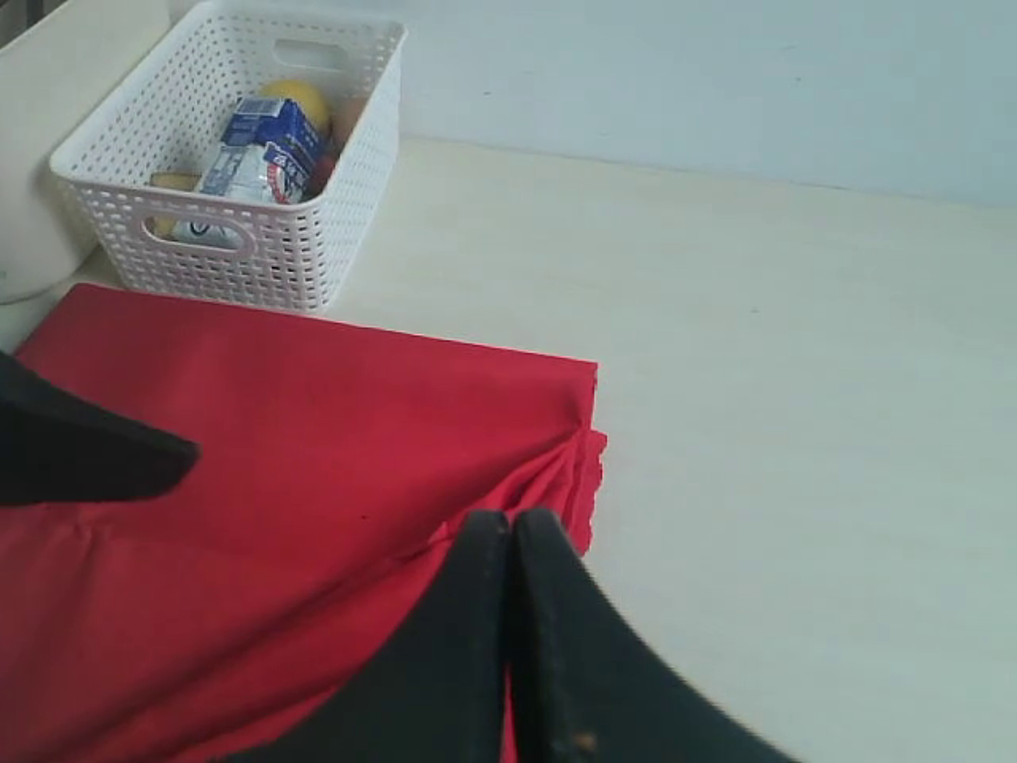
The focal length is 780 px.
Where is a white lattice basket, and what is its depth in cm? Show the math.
Location: (161, 123)
Edges: (78, 128), (389, 171)
Span in pixels = sqrt((389 - 78)^2 + (171 - 128)^2) = 314 px
Physical span ≈ 19.0 cm
Depth = focal length * physical span / span in pixels = 780 * 19.0 / 314 = 47.2 cm
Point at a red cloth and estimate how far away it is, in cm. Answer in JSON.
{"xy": [178, 627], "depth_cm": 33.6}
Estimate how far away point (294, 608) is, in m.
0.341
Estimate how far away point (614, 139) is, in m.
0.583
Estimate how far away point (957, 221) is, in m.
0.575
